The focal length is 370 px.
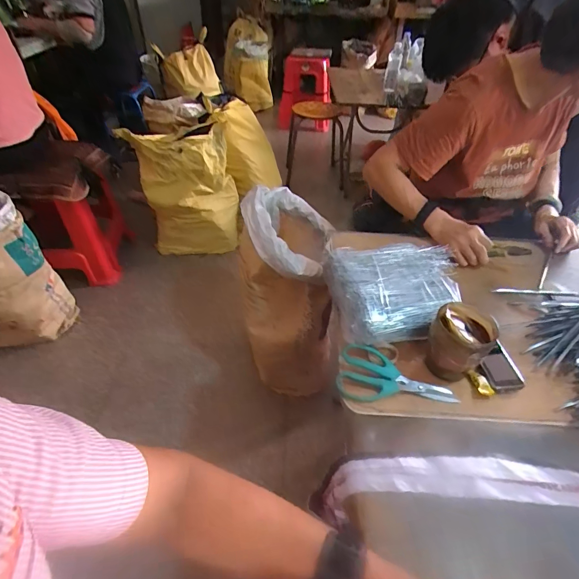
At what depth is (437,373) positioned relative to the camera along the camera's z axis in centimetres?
61.9

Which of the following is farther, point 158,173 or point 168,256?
point 168,256

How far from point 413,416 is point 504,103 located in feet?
2.329

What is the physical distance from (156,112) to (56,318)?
0.882 metres

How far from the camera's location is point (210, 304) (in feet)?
5.474

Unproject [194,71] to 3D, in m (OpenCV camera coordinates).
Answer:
(-0.443, -1.020, 1.750)

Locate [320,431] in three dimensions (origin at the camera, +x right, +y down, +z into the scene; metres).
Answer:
(0.094, 0.433, 1.144)

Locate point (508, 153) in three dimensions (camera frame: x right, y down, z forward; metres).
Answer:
(0.539, -0.334, 0.919)

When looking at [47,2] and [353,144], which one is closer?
[47,2]

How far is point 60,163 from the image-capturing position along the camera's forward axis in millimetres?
1232

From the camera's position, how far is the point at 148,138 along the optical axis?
130.9 centimetres

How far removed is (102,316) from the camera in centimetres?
151.1

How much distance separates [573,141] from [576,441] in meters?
1.198

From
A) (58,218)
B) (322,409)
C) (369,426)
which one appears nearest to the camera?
(369,426)

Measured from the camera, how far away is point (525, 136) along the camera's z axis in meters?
0.888

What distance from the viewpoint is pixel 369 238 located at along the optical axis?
0.874m

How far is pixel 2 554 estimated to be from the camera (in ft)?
0.643

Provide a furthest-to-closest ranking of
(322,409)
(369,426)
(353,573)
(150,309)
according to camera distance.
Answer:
(150,309) → (322,409) → (369,426) → (353,573)

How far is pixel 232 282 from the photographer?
1743mm

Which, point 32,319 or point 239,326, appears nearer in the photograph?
point 32,319

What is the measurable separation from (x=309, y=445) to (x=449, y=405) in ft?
2.163

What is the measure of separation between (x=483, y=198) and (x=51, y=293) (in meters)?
1.397

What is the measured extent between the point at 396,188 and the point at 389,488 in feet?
2.221
